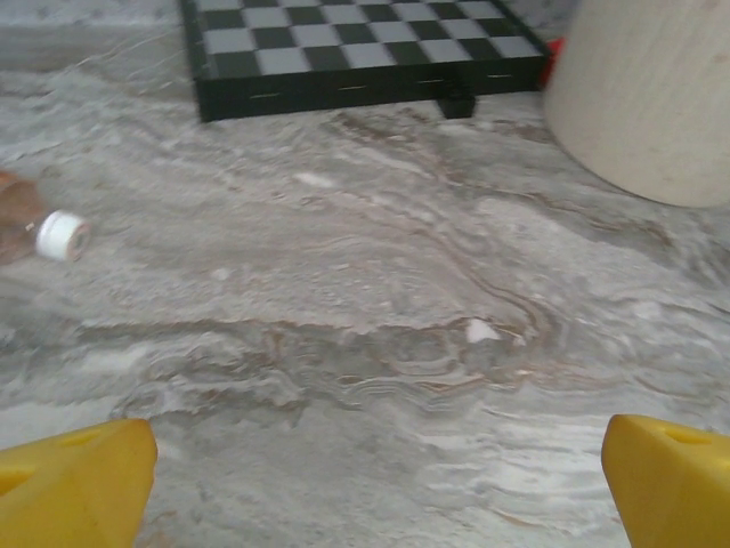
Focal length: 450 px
sensor-to-desk near 376,297 distance: 0.306 metres.
more distant of the lone bottle near 38,234 / the spot at 678,174: The spot at 678,174.
the spot at 278,50 distance to camera: 0.401 metres.
